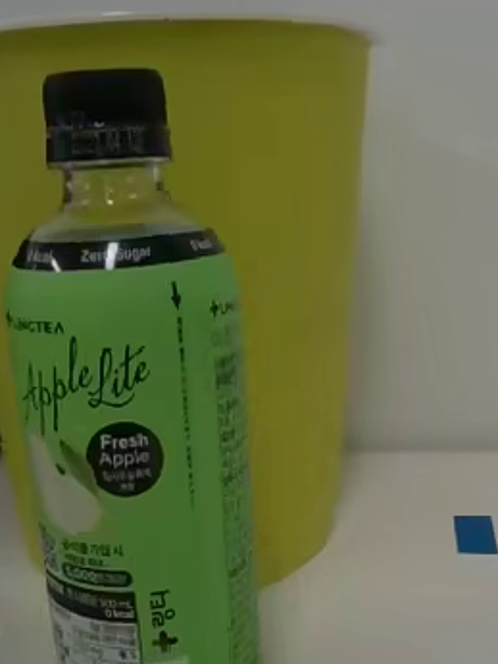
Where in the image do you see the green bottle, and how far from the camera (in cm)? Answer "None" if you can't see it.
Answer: (x=139, y=439), 18.3 cm
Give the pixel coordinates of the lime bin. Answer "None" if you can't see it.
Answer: (x=289, y=285)
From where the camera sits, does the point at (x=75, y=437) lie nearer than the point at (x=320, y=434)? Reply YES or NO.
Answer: YES
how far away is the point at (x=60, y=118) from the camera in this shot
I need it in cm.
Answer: around 18.1 cm
